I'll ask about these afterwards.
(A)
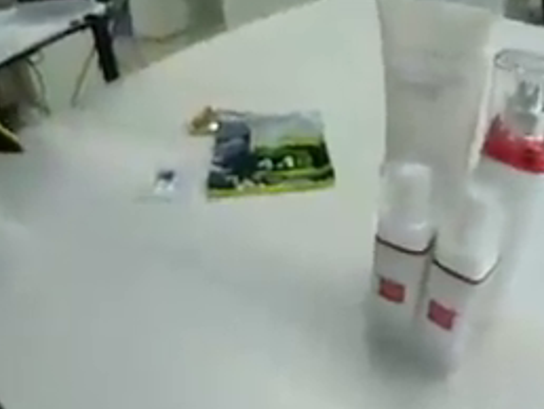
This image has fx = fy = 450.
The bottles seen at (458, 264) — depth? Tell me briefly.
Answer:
Around 18.8 centimetres.
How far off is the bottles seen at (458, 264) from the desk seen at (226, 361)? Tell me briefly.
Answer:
About 14.9 centimetres.
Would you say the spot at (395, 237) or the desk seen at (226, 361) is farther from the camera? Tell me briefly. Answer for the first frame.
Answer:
The farther one is the desk seen at (226, 361).
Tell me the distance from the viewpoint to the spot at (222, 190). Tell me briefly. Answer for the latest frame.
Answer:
Close to 40.5 centimetres.
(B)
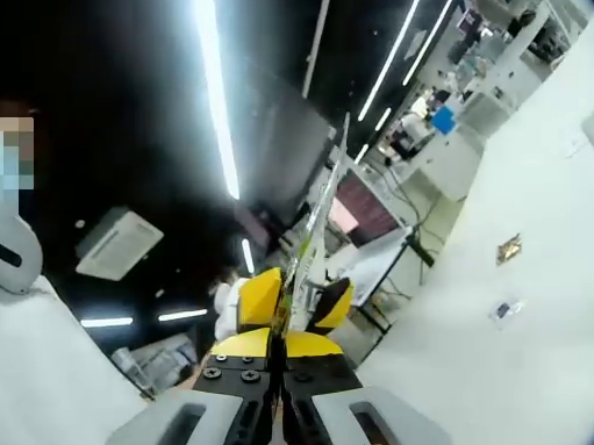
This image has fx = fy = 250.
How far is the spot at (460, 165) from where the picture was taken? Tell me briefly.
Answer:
Looks like 219.6 centimetres.
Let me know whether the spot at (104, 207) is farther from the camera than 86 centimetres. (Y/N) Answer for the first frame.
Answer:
N.
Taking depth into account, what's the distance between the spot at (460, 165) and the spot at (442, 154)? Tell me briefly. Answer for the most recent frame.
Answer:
roughly 25.1 centimetres
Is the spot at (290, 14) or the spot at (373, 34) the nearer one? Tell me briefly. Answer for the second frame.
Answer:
I'd say the spot at (290, 14).
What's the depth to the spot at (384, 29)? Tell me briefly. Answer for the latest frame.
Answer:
Estimated at 313.5 centimetres.
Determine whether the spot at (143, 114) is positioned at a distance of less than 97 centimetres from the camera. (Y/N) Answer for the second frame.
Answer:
N.
